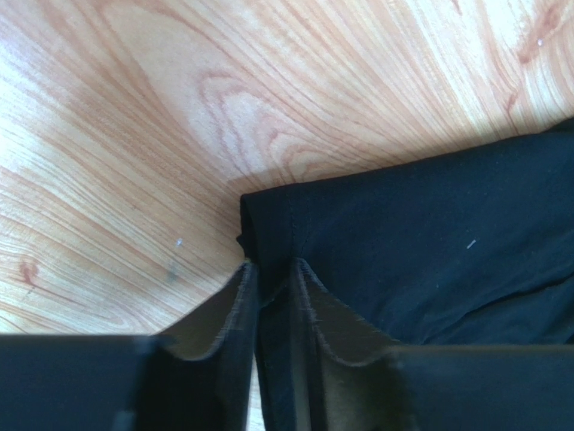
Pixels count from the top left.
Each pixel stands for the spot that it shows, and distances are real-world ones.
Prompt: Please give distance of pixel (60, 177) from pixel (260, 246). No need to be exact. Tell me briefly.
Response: Straight-line distance, pixel (60, 177) to pixel (260, 246): 3 inches.

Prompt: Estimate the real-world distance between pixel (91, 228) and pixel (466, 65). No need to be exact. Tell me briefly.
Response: Between pixel (91, 228) and pixel (466, 65), the distance is 6 inches.

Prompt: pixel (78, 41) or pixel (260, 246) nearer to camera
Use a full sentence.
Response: Of pixel (260, 246) and pixel (78, 41), the one nearer the lens is pixel (78, 41).

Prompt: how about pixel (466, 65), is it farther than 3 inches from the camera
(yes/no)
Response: yes

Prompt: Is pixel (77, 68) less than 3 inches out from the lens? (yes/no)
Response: no

